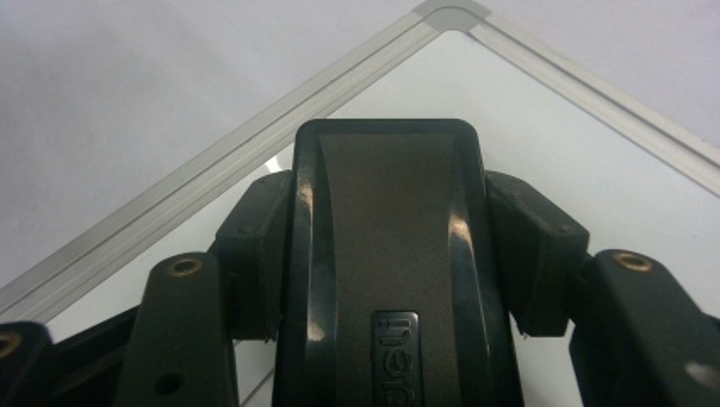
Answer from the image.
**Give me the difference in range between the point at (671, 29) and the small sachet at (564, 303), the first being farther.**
no small sachet in view

**Locate a black whiteboard eraser with one point.**
(386, 246)

